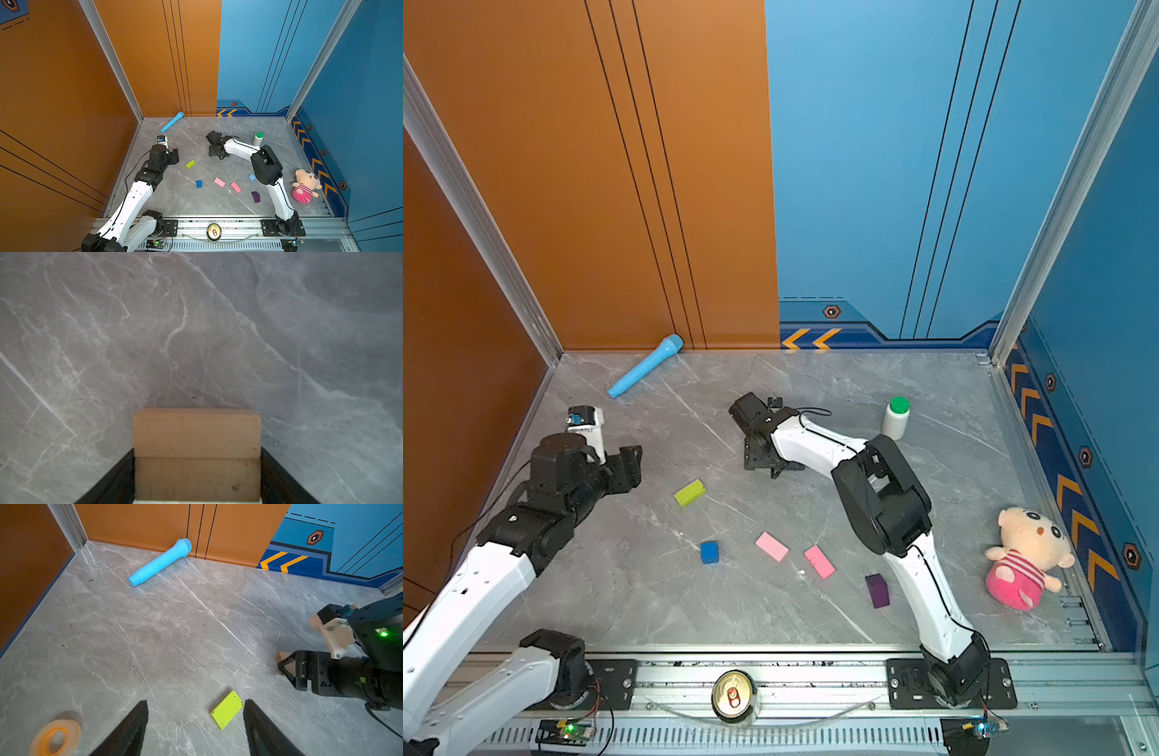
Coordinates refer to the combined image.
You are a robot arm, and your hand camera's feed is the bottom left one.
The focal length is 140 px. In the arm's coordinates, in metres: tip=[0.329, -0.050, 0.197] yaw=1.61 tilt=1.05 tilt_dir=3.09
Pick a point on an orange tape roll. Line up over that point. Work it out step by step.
Orange tape roll: at (55, 740)
Spot straight below the gripper: (176, 720)
Offset right in the picture ≈ -0.180 m
Offset up in the picture ≈ -0.023 m
Picture right, in the arm's axes = (cos(yaw), sin(yaw)) = (cos(1.61), sin(1.61)) = (-0.039, 0.999)
Picture up, in the arm's axes = (-sin(yaw), cos(yaw)) = (-0.999, -0.039)
Move = offset right * picture right + offset up * picture up = -0.180 * (-0.039, 0.999) + (-0.023) * (-0.999, -0.039) = (0.030, -0.179) m
New position = tip + move = (0.329, -0.050) + (0.030, -0.179) = (0.359, -0.229) m
Length of the move = sqrt(0.030^2 + (-0.179)^2) = 0.181 m
Lined up before the move (within 0.02 m)? 0.181 >= 0.02, so no
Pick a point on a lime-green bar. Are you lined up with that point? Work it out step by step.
Lime-green bar: at (227, 709)
Spot straight below the gripper: (176, 720)
Offset right in the picture ≈ 0.087 m
Offset up in the picture ≈ 0.016 m
Picture right, in the arm's axes = (cos(yaw), sin(yaw)) = (cos(1.61), sin(1.61)) = (-0.039, 0.999)
Picture up, in the arm's axes = (-sin(yaw), cos(yaw)) = (-0.999, -0.039)
Move = offset right * picture right + offset up * picture up = 0.087 * (-0.039, 0.999) + 0.016 * (-0.999, -0.039) = (-0.019, 0.086) m
New position = tip + move = (0.329, -0.050) + (-0.019, 0.086) = (0.310, 0.036) m
Length of the move = sqrt((-0.019)^2 + 0.086^2) = 0.088 m
Lined up (within 0.02 m)? 0.088 >= 0.02, so no
